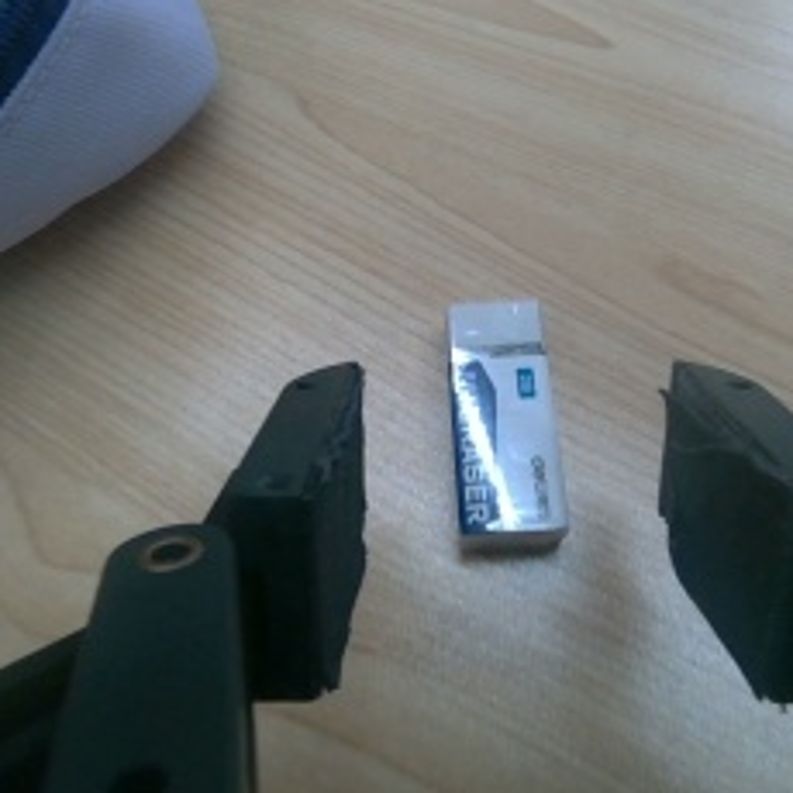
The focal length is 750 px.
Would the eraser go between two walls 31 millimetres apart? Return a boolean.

True

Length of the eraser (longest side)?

~43 millimetres.

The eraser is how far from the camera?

~128 millimetres.

